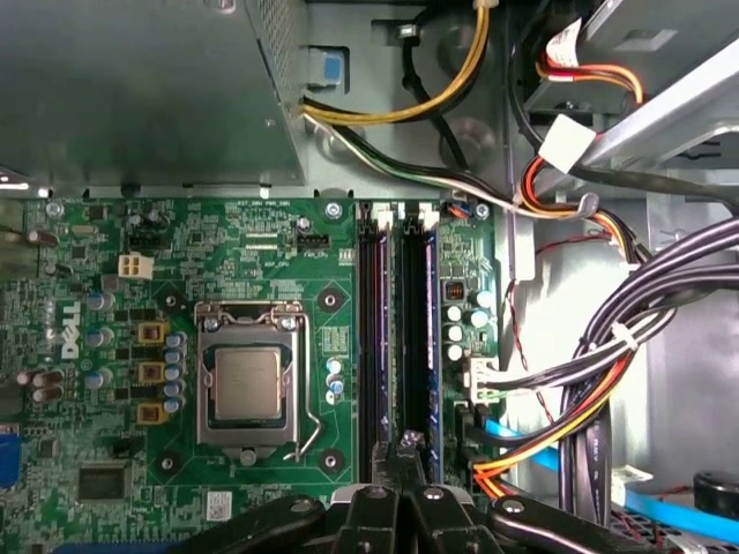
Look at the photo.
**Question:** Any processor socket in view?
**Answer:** Yes

